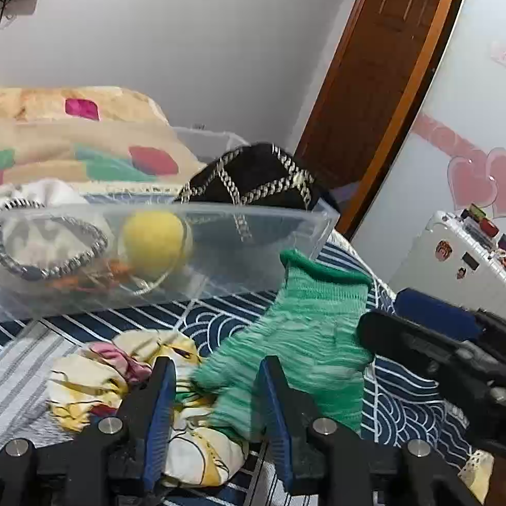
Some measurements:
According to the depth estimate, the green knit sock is fifteen centimetres from the camera.
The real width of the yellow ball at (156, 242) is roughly three centimetres.
